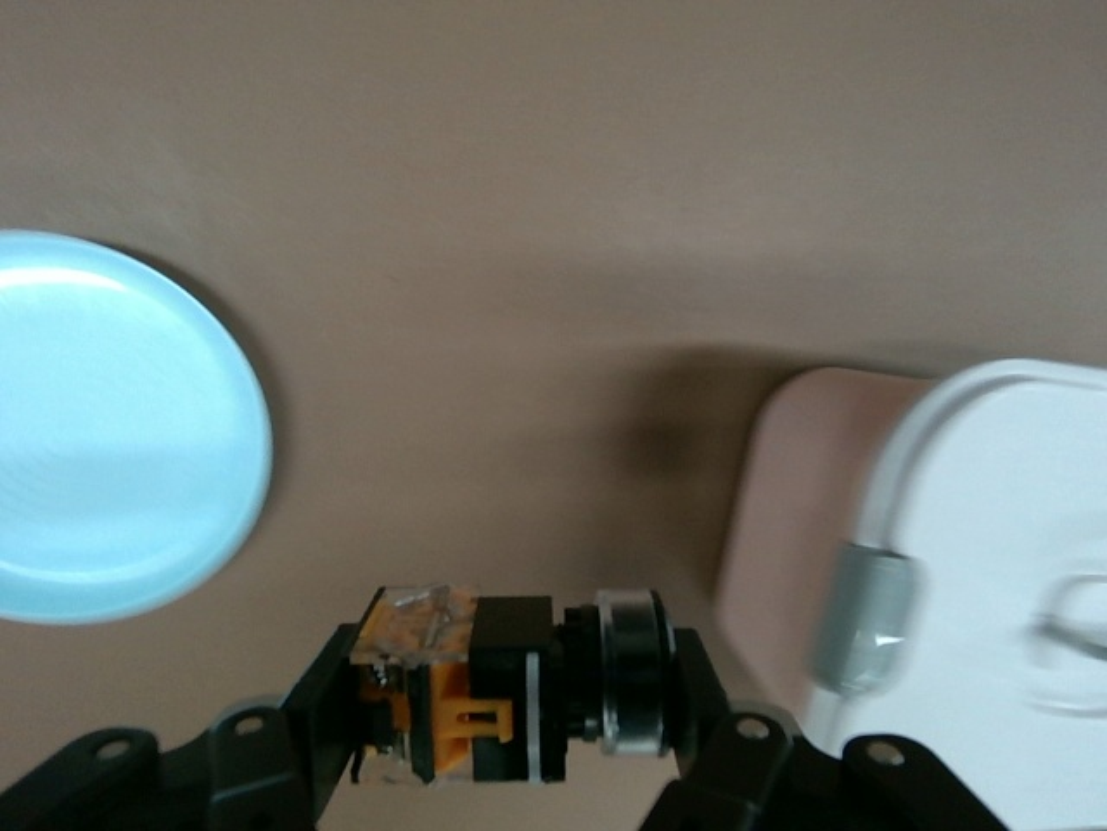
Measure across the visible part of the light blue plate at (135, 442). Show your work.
Actual size ≈ 17.7 cm
Opposite edges: (135, 262), (135, 613)
Size in the image = 613 - 262 = 351 px
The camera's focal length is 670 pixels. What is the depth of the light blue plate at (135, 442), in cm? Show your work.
Distance from the camera = focal length × actual size / size in the image = 670 × 17.7 / 351 = 33.8 cm
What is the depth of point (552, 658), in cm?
12.9
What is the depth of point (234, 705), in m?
0.382
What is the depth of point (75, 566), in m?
0.337
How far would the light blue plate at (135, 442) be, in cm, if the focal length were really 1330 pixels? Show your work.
Distance from the camera = focal length × actual size / size in the image = 1330 × 17.7 / 351 = 67.1 cm
